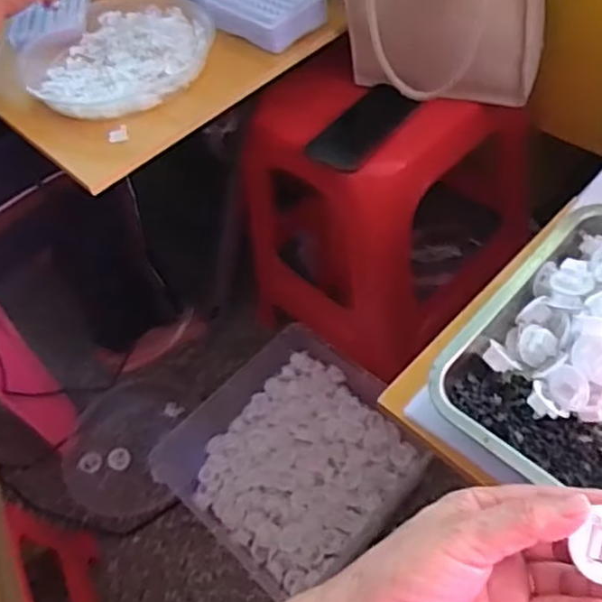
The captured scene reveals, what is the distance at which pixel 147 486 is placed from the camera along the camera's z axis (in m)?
1.217

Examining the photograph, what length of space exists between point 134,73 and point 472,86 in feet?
1.492

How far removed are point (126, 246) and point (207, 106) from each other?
37.2 centimetres

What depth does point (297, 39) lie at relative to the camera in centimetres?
86.7

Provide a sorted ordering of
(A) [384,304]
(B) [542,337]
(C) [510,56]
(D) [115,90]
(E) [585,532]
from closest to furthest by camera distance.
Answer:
(E) [585,532] → (B) [542,337] → (C) [510,56] → (D) [115,90] → (A) [384,304]

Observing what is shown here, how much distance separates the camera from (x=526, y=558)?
35.4 centimetres

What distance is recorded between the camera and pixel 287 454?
110.0 centimetres

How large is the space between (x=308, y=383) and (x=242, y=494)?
20.6 cm

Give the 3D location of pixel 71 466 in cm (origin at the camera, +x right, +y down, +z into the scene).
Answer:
(-43.5, 31.2, 130.4)

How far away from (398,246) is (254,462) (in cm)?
45.3

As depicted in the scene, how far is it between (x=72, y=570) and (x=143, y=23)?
86.9 centimetres

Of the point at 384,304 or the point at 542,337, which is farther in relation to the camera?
the point at 384,304

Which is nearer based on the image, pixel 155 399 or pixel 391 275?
pixel 391 275

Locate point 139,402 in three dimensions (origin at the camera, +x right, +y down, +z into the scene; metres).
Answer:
(-0.324, 0.203, 1.358)

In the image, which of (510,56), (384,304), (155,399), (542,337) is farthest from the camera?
(155,399)

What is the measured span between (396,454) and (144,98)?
25.64 inches

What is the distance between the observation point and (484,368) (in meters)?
0.536

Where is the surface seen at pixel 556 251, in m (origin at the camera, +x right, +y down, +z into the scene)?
(0.231, -0.045, 0.573)

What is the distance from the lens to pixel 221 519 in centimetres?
107.9

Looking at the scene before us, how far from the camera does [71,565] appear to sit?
1.120 meters

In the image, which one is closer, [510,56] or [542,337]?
[542,337]

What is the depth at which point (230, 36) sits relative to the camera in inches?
34.30

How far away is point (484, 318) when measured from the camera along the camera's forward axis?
54.1 cm
